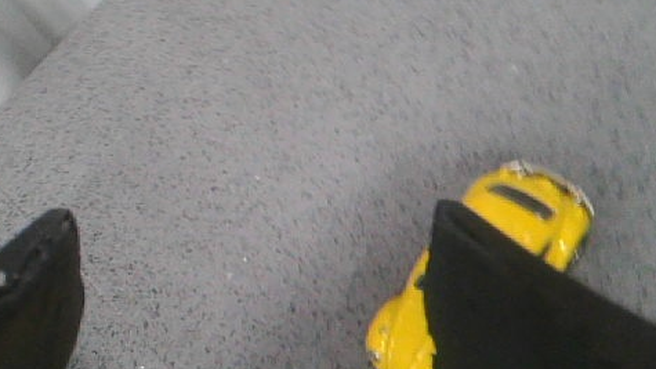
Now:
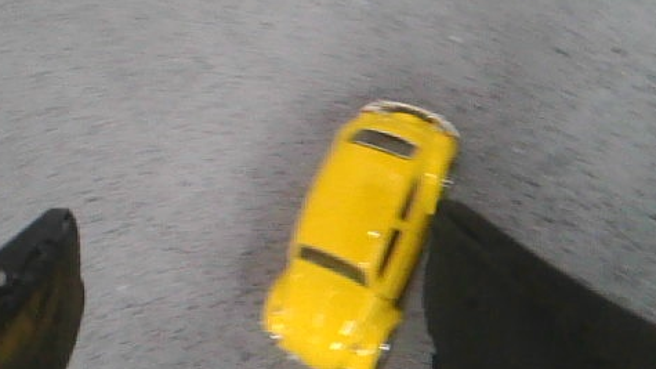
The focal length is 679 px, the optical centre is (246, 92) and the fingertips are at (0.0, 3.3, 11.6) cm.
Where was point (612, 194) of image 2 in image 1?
out of view
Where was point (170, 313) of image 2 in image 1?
[272, 309]
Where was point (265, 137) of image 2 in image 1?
[394, 172]
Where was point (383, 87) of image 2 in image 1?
[523, 152]
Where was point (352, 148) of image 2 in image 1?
[489, 198]
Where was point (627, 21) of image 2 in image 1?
out of view
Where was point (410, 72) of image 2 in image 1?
[554, 145]
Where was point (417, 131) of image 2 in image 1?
[554, 199]
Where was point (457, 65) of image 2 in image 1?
[604, 148]
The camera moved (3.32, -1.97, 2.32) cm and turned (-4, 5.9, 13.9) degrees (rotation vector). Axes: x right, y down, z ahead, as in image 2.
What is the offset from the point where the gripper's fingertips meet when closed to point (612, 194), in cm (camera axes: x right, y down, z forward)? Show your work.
Same point in image 1: out of view, so can't triangulate
Estimated depth ≈ 24.9 cm
Right of the camera = (x - centre x) · depth / focal length = (612 - 246) · 24.9 / 679 = 13.4 cm
Down from the camera = (y - centre y) · depth / focal length = (194 - 92) · 24.9 / 679 = 3.7 cm
Offset = (right, down, depth) - fingertips = (13.4, 3.7, 24.9) - (0.0, 3.3, 11.6) = (13.4, 0.4, 13.3) cm
Between the fingers? no
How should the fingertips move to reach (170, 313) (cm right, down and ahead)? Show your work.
Same point in image 1: (272, 309)
Lens distortion: small
Without the rotation = (272, 309) rotated by (4, -5.9, -13.9) degrees = (248, 254)
Shift in x = 248 - 170 = 78 px
Pixels from centre = 248 - 246 = 2 px
Depth = (focal length · move right - pixels from centre · move ahead) / shift = (679 · 3.32 - 2 · 2.32) / 78 = (2254.28 - 4.64) / 78 = 2249.64 / 78 = 28.8 cm
Right of the camera = (x - centre x) · depth / focal length = (170 - 246) · 28.8 / 679 = -3.2 cm
Down from the camera = (y - centre y) · depth / focal length = (313 - 92) · 28.8 / 679 = 9.4 cm
Offset = (right, down, depth) - fingertips = (-3.2, 9.4, 28.8) - (0.0, 3.3, 11.6) = (-3.2, 6.1, 17.2) cm
Between the fingers? no
